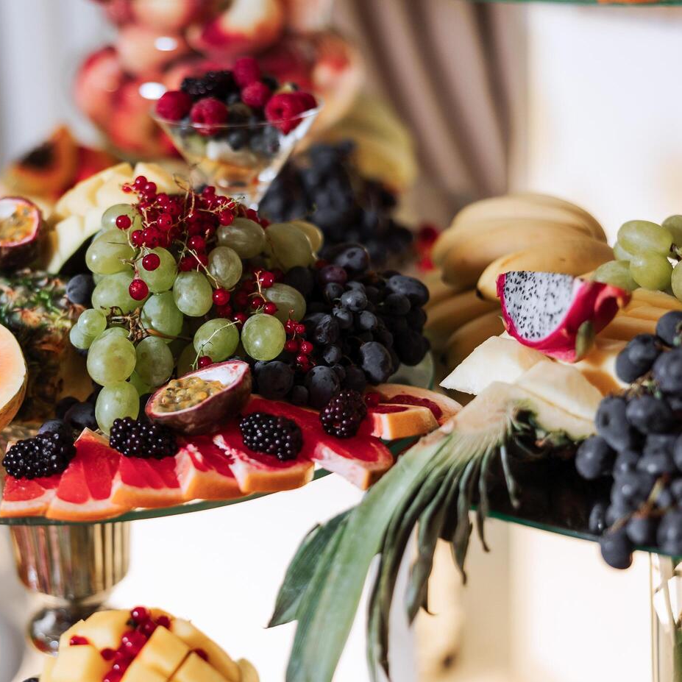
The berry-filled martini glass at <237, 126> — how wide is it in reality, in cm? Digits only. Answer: 10.9
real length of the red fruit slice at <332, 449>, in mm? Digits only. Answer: 96
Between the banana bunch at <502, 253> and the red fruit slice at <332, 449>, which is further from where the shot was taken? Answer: banana bunch
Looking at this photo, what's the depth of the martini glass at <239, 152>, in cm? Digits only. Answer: 127.4
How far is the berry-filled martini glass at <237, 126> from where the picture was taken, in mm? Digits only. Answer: 1252
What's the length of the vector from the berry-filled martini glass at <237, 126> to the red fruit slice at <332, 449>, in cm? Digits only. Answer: 35.7
